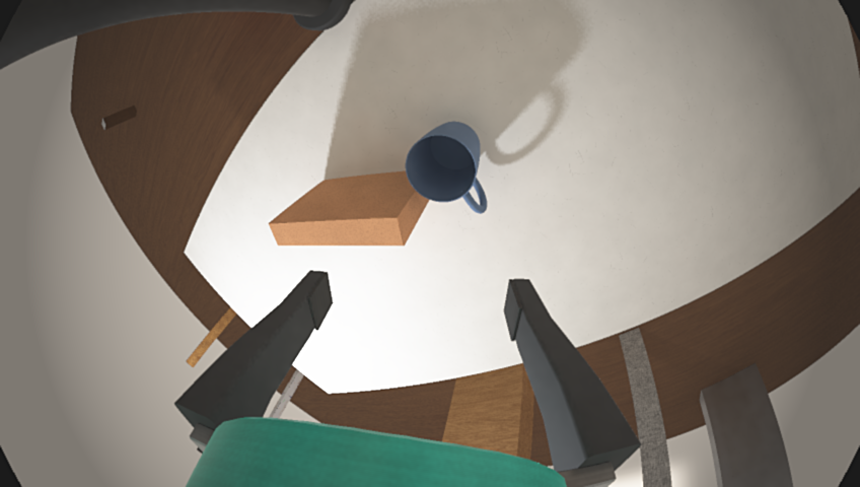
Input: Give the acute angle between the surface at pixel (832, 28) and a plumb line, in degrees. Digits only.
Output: 90
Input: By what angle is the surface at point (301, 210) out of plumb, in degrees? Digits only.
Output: 0
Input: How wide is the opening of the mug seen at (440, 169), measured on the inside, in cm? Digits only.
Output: 7.4
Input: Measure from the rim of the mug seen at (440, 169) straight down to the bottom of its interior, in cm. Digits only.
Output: 9.7
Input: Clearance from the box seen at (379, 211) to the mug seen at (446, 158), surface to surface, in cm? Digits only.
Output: 1.1
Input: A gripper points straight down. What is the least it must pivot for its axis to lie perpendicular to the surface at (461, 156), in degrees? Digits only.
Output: 0
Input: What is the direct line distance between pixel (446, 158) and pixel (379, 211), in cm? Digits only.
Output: 13.9
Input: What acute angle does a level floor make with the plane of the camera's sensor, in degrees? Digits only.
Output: 36
